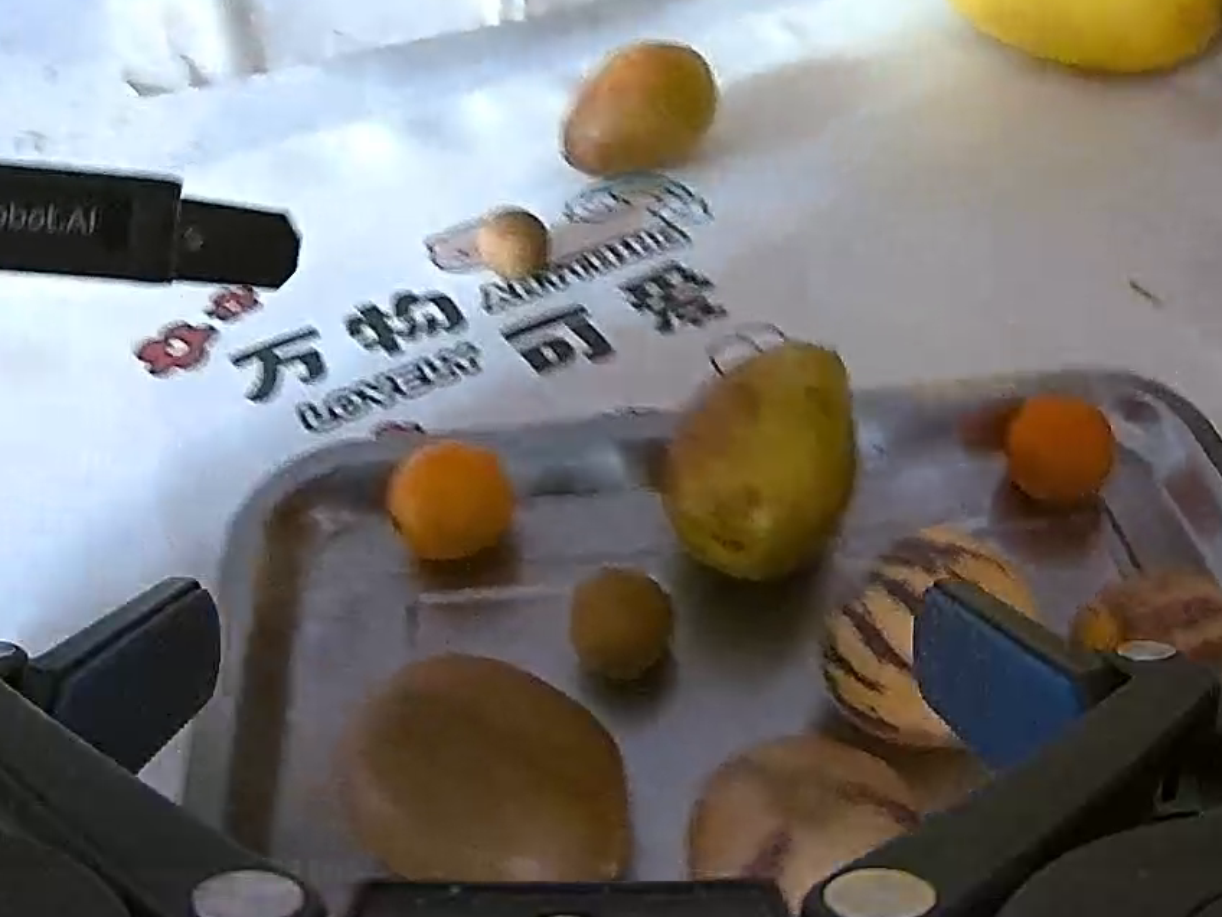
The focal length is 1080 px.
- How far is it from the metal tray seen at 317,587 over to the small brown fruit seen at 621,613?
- 3.7 inches.
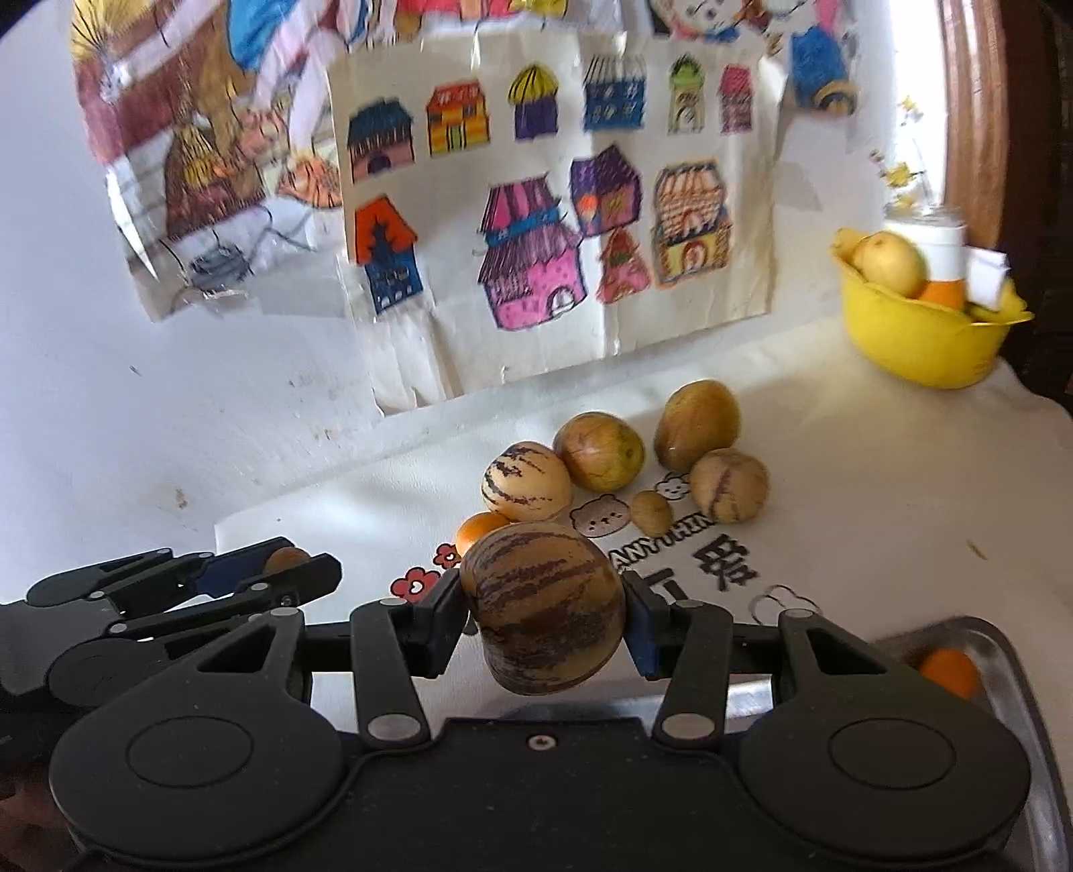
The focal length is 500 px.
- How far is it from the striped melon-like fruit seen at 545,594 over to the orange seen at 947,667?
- 8.7 inches.
